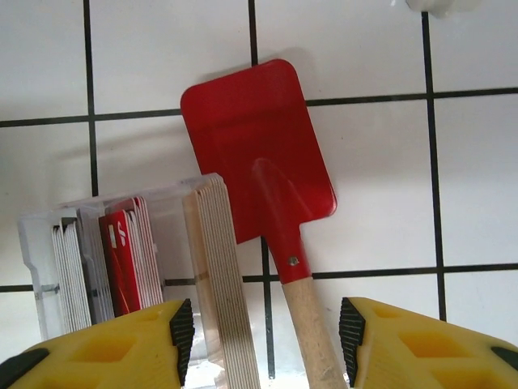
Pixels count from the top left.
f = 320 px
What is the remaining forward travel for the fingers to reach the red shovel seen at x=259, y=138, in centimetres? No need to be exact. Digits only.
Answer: 10
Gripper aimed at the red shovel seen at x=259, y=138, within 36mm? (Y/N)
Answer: Y
